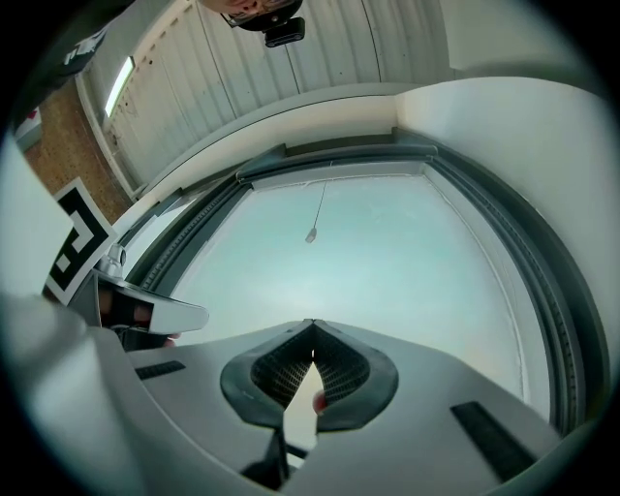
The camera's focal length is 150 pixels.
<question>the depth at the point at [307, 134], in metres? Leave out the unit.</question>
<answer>1.007</answer>
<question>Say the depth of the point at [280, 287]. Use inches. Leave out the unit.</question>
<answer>10.3</answer>
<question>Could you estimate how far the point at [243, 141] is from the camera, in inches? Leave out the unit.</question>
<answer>43.3</answer>
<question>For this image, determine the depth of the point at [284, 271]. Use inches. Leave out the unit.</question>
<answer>11.3</answer>
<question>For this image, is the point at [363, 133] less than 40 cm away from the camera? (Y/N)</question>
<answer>N</answer>
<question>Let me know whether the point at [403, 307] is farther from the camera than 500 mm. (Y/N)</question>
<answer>N</answer>
